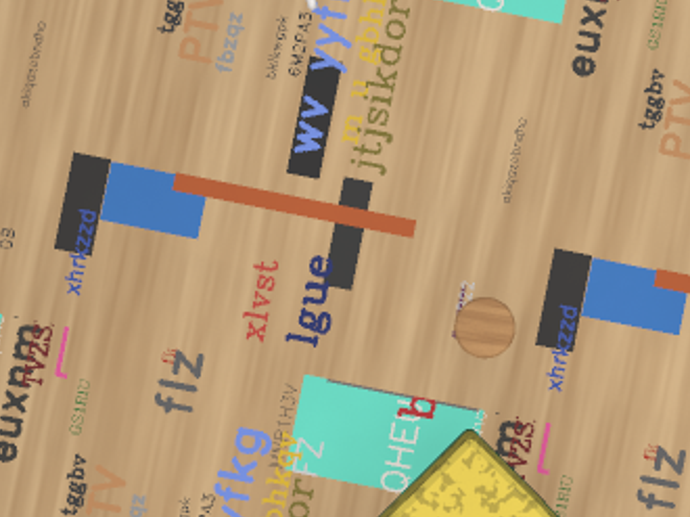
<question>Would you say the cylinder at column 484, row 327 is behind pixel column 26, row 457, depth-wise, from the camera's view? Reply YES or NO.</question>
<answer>NO.</answer>
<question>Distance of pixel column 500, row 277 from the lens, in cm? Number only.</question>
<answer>28.0</answer>
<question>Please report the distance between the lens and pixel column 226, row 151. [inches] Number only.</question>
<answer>11.8</answer>
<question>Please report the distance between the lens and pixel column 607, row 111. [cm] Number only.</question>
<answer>28.0</answer>
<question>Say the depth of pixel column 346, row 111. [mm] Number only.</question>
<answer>295</answer>
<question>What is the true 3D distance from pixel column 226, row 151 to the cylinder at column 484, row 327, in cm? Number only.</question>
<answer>12.1</answer>
